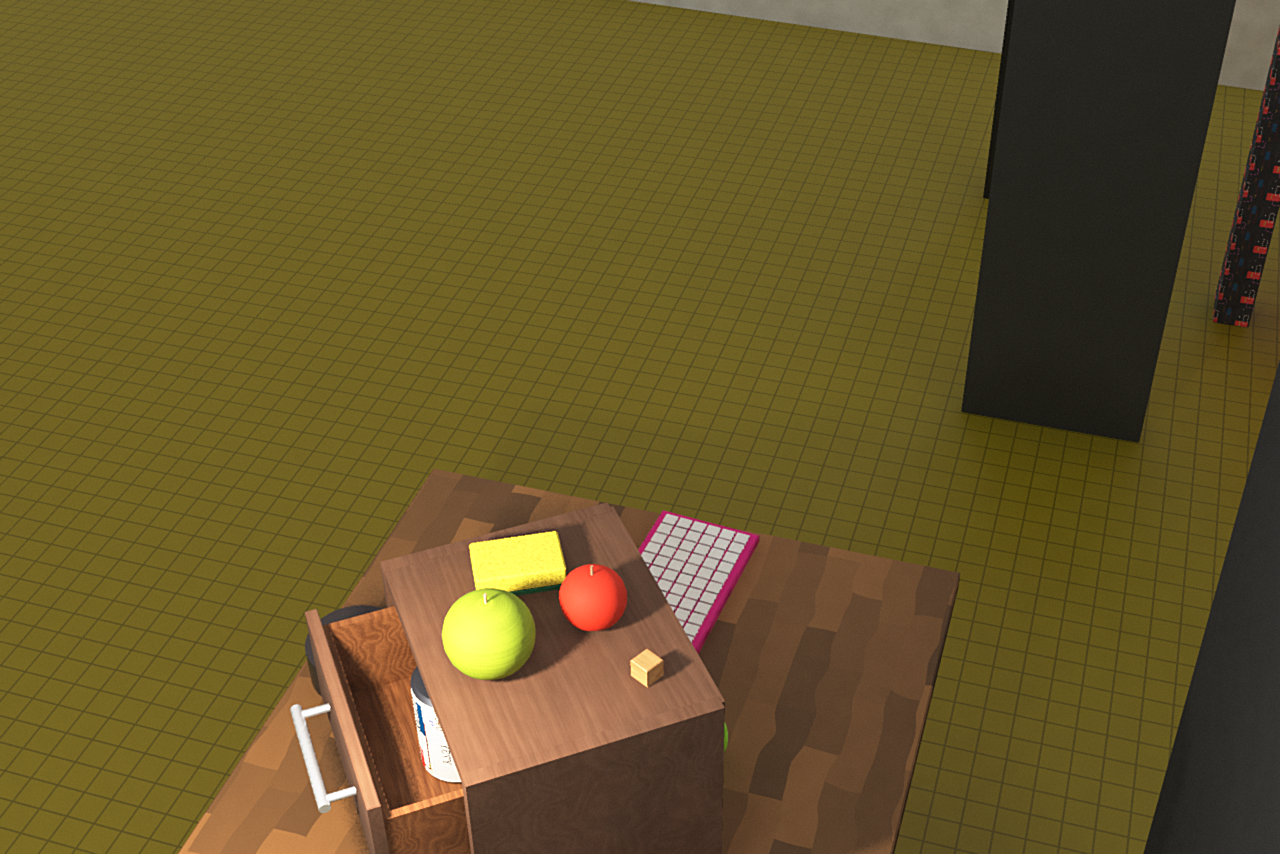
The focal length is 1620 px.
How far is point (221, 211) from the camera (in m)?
3.95
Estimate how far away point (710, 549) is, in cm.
199.0
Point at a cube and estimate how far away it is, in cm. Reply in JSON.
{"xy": [647, 667], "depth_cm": 143.2}
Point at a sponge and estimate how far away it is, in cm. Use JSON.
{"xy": [519, 564], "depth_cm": 153.2}
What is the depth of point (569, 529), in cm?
161.1
